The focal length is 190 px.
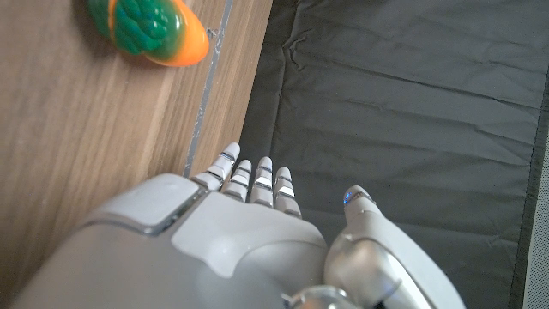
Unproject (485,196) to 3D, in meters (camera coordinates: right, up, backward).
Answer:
(0.594, -0.092, -0.547)

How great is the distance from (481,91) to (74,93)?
0.848 m

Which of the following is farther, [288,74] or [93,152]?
[288,74]

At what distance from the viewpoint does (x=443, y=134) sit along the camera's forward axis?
54.7cm

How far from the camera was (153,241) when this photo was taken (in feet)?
0.177

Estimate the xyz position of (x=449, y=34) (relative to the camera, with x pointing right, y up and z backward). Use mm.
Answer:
(500, 342, -557)

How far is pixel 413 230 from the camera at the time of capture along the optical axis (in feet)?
1.757

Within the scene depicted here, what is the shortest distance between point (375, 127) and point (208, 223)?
57.1cm

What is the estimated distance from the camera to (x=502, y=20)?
56.5 cm

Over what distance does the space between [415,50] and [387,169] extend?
33.1 centimetres

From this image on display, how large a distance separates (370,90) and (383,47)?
0.406 feet

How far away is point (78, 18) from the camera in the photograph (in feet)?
0.314

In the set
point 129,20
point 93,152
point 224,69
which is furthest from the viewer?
point 224,69

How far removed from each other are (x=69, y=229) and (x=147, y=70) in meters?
0.109

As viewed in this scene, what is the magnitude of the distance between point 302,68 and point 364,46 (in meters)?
0.191

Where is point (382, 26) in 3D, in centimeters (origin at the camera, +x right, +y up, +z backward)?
(30.0, 36.0, -55.0)

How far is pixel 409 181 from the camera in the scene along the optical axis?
0.539 metres

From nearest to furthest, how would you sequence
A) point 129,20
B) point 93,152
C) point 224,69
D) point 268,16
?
point 129,20, point 93,152, point 224,69, point 268,16

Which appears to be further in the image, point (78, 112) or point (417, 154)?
point (417, 154)

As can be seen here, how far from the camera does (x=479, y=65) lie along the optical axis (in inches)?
21.92

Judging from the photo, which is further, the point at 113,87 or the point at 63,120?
the point at 113,87

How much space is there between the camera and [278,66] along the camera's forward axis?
0.532 metres

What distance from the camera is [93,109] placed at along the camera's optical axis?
0.113 m
